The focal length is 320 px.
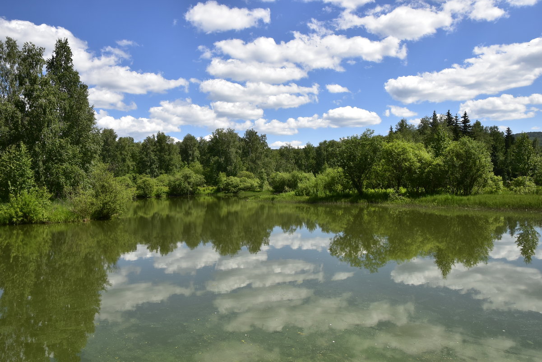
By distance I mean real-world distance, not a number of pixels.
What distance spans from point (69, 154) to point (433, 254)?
971 inches

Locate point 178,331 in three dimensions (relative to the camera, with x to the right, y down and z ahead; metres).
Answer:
(-1.71, 2.77, 5.85)

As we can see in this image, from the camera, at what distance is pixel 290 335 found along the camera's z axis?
18.2 feet

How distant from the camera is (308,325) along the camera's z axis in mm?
5902

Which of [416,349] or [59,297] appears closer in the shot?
[416,349]

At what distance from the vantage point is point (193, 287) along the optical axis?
8266mm

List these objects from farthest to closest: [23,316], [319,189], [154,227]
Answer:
[319,189], [154,227], [23,316]

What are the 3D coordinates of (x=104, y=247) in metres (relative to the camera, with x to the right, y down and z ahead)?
(-7.23, 2.87, 13.69)

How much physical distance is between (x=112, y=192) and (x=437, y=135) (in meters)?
39.2

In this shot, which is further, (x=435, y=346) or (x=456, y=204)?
(x=456, y=204)

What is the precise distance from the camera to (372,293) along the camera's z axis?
7512 millimetres

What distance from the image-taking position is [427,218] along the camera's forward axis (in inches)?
781

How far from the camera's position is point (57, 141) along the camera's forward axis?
22.8m

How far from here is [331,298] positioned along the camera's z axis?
7230mm

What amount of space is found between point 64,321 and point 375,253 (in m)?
9.48

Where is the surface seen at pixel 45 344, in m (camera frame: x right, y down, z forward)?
(-3.94, 2.85, 5.52)

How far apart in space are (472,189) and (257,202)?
22.8 metres

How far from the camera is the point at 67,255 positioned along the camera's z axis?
1212cm

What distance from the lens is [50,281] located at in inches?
356

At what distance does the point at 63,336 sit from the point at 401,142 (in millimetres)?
31587

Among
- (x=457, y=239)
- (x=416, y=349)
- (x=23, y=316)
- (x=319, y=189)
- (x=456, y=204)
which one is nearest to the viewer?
(x=416, y=349)

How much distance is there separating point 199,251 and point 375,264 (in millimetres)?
6638

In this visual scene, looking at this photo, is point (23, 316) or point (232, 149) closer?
point (23, 316)
